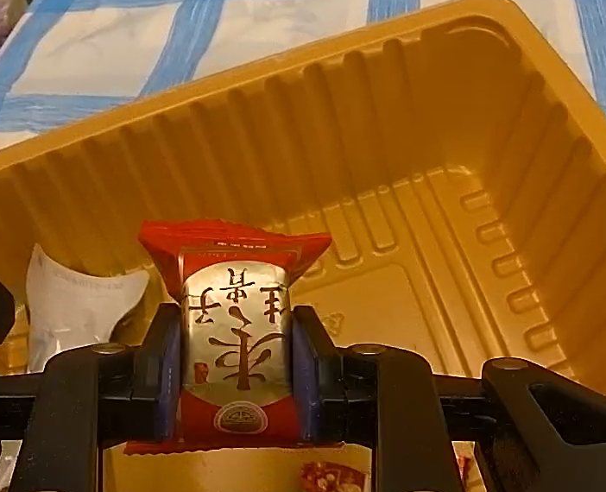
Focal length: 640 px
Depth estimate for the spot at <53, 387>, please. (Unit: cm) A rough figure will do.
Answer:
8 cm.
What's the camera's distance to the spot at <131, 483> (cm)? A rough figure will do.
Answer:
22 cm.
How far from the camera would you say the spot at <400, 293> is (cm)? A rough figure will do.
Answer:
24 cm.
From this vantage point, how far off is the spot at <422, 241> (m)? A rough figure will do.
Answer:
0.25 m.
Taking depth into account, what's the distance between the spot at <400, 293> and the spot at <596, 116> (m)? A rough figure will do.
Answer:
0.10 m.
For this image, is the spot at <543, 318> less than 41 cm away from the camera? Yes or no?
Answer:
Yes.
